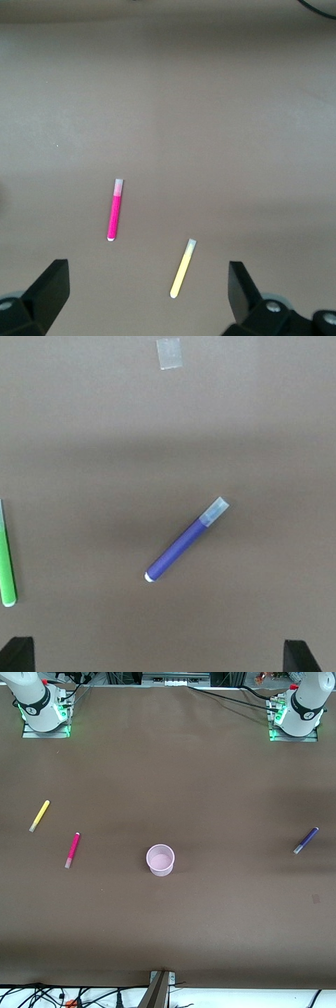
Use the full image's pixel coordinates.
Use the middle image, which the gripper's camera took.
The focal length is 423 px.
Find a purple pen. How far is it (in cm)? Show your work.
Position in the image: (186, 540)
Endpoints: (146, 580), (225, 500)
Span in the image = sqrt((225 - 146)^2 + (580 - 500)^2) = 112 px
Actual span: about 13.3 cm
Distance from the camera = focal length * actual span / span in the image = 423 * 13.3 / 112 = 50.2 cm
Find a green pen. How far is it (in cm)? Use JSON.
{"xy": [1, 552], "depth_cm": 48.6}
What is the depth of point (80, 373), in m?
0.442
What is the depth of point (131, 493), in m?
0.478
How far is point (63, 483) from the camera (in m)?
0.473
